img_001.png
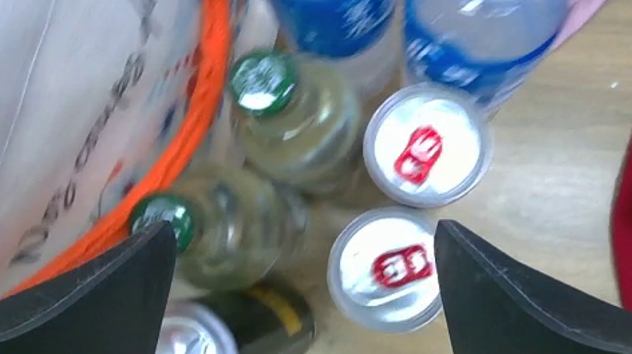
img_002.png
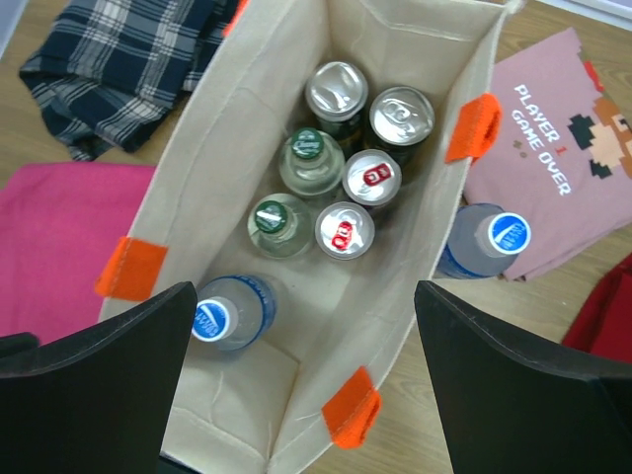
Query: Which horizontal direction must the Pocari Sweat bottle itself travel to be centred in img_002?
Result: Left
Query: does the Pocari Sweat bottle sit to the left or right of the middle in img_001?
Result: Right
